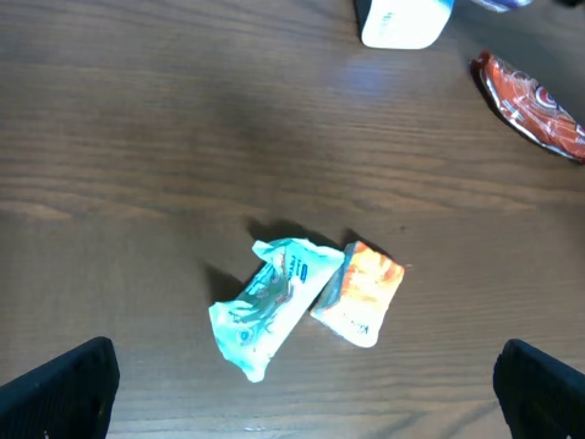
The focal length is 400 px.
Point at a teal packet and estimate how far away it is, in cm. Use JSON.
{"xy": [253, 319], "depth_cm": 29.5}
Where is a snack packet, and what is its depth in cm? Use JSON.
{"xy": [351, 307], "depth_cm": 31.7}
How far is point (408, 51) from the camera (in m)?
0.440
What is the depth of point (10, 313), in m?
0.293
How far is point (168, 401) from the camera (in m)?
0.301
